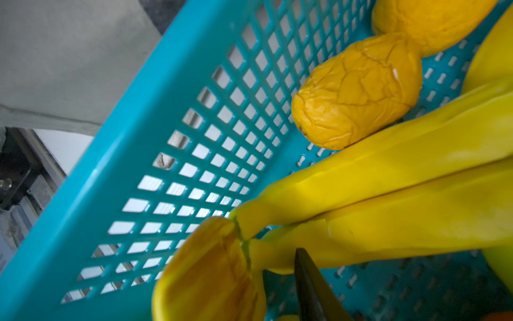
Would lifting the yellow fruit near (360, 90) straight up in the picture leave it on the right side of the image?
Yes
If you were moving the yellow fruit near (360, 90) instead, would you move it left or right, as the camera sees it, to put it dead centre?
Left
